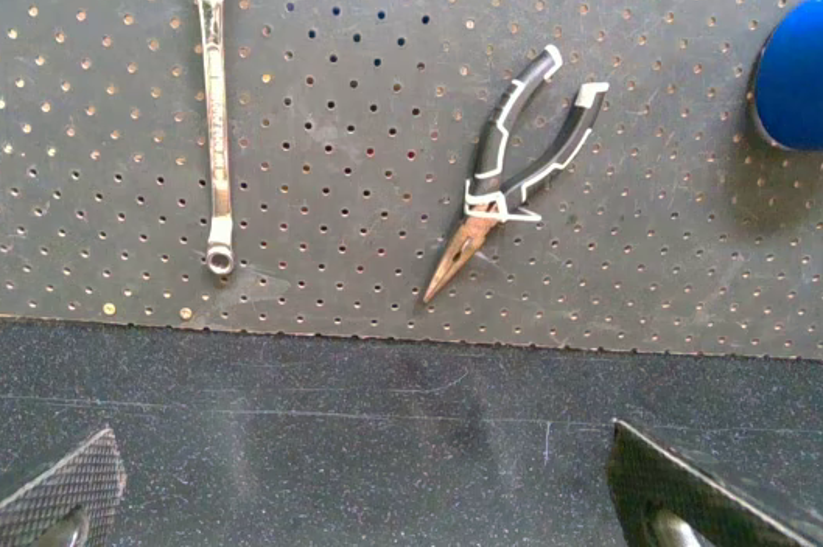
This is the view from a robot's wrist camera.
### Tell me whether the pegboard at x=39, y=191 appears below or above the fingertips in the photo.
In the photo, the pegboard at x=39, y=191 is above the fingertips.

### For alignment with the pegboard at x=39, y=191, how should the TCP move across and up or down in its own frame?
In the tool frame, pointing the fingers straight at the pegboard at x=39, y=191 calls for a shift of 212 mm left and 24 mm down.

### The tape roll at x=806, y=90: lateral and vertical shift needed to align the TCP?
242 mm right and 38 mm up to line up with the tape roll at x=806, y=90.

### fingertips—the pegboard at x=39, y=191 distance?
My estimate: 307 mm.

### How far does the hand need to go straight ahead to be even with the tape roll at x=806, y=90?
About 244 mm, forward only.

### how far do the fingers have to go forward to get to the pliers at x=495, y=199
232 mm forward.

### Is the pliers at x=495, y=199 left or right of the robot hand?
Right for the pliers at x=495, y=199.

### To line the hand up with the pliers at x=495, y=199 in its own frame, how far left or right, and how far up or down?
The sideways and vertical offset from the gripper's axis to the pliers at x=495, y=199 is 74 mm right and 27 mm down.

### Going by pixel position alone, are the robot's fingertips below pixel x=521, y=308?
Yes.

